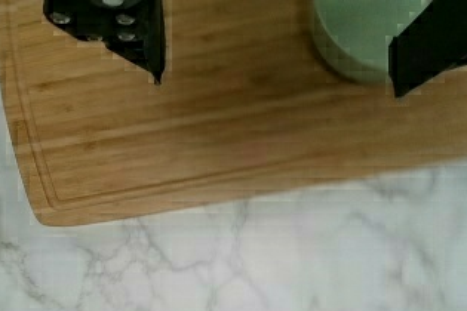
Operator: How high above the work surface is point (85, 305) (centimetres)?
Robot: Approx. 0.0 cm.
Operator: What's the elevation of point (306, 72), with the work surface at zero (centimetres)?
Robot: Approx. 1.6 cm.
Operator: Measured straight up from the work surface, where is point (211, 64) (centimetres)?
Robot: Approx. 1.5 cm.
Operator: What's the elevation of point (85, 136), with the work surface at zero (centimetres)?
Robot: Approx. 1.6 cm.
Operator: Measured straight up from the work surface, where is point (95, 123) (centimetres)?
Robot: Approx. 1.6 cm.
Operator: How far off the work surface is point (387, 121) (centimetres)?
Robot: Approx. 1.6 cm.
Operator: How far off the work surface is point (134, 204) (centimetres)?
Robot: Approx. 1.6 cm.
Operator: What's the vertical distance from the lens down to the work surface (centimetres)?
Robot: Approx. 40.4 cm.
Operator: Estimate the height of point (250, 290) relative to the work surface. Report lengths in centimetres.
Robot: Approx. 0.0 cm.
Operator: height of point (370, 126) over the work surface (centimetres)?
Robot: Approx. 1.6 cm.
